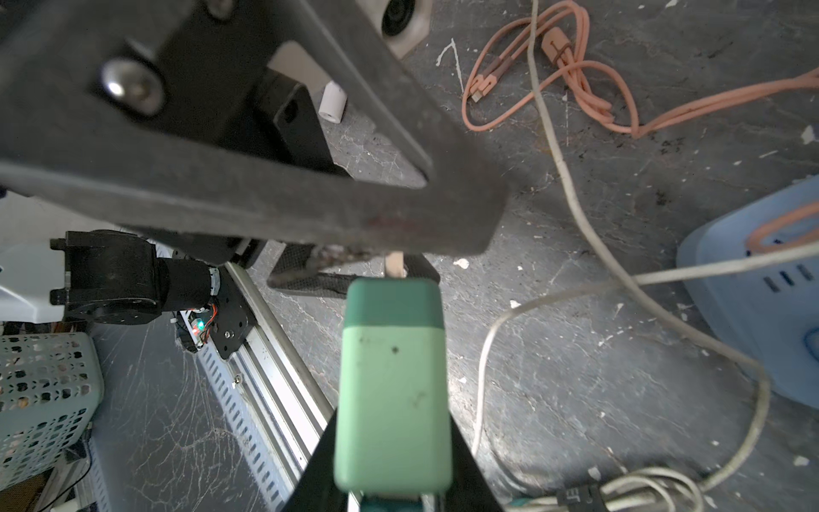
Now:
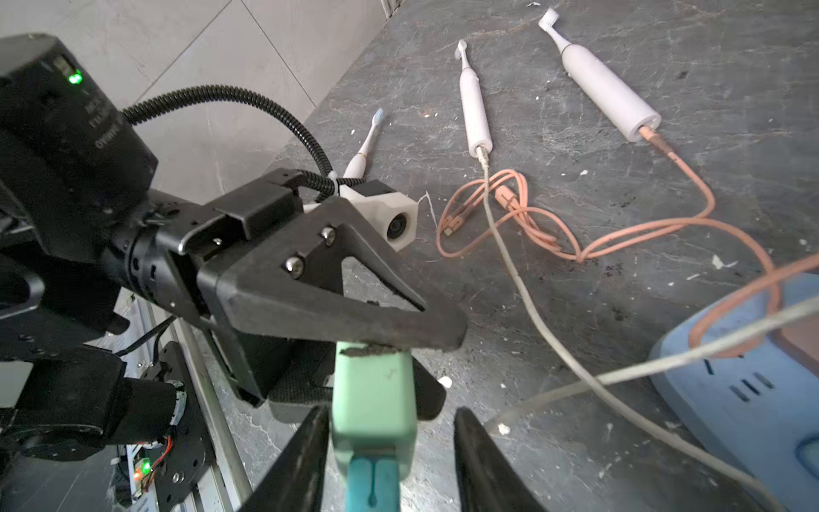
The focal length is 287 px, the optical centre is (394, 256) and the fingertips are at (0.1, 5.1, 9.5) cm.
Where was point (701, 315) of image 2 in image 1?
[765, 210]
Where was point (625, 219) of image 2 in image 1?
[707, 76]
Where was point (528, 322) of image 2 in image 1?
[559, 206]
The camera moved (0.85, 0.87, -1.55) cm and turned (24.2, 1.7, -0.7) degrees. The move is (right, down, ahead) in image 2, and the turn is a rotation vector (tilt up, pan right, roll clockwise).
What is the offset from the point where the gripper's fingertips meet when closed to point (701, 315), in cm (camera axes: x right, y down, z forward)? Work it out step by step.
Match in image 1: (765, 210)
Lens distortion: small
Without the rotation = (765, 210) rotated by (-24.2, -1.7, 0.7) degrees = (752, 337)
Parallax in x = 752 - 701 = 51 px
Pixels from centre = 752 - 394 = 358 px
Depth = (focal length * move right - pixels from centre * move ahead) / parallax = (287 * 0.85 - 358 * (-1.55)) / 51 = (243.95 - (-554.9)) / 51 = 798.85 / 51 = 15.7 cm
Right of the camera: about 16.9 cm
Down from the camera: about 3.0 cm
From the fingertips = (right, down, depth) - fingertips = (16.9, 3.0, 15.7) - (0.1, 5.1, 9.5) = (16.8, -2.1, 6.2) cm
Would closing now pinch that exact spot? no
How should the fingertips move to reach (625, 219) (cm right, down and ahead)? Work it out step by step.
Match in image 1: (707, 76)
Lens distortion: small, but non-square pixels can throw off triangulation
Depth: about 23.2 cm
Right of the camera: about 18.7 cm
Down from the camera: about -2.8 cm
From the fingertips = (right, down, depth) - fingertips = (18.7, -2.8, 23.2) - (0.1, 5.1, 9.5) = (18.6, -7.9, 13.7) cm
Would closing now pinch that exact spot? no
